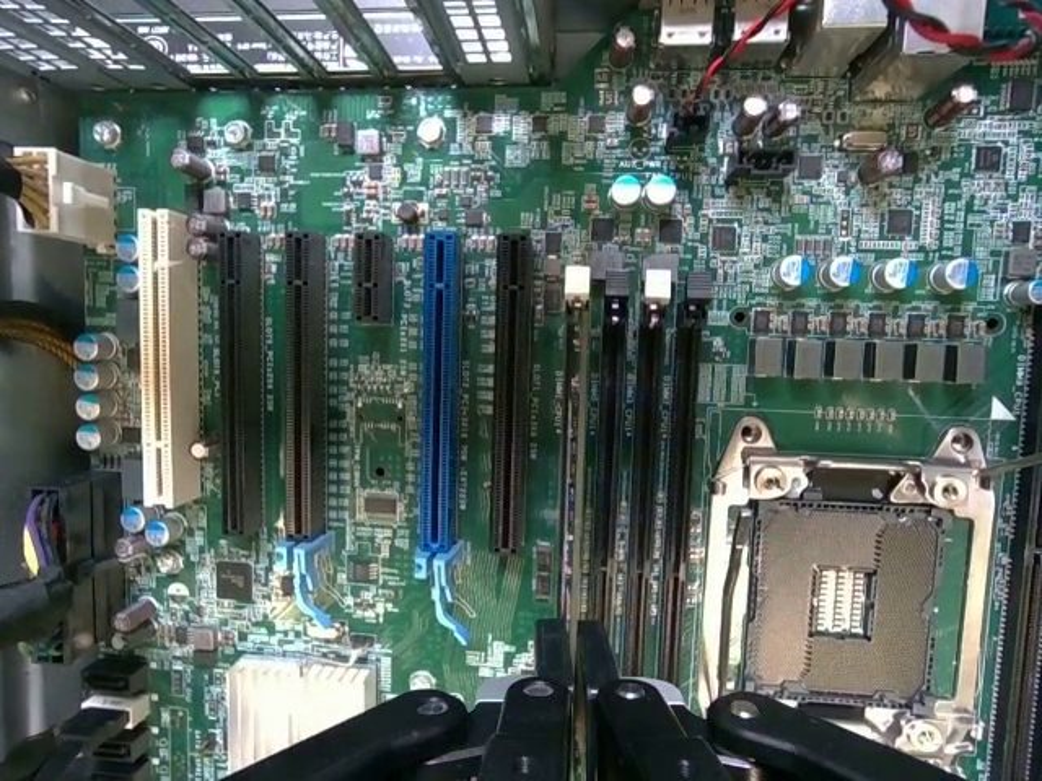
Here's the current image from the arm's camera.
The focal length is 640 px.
<question>Let's figure out how wide the square silver processor socket at column 847, row 586 is.</question>
<answer>1.9 inches.</answer>
<question>What is the distance between the camera and the square silver processor socket at column 847, row 586?</question>
<answer>7.2 inches.</answer>
<question>Report the point-to-point distance between the square silver processor socket at column 847, row 586 and the ram at column 577, row 456.</question>
<answer>3.4 inches.</answer>
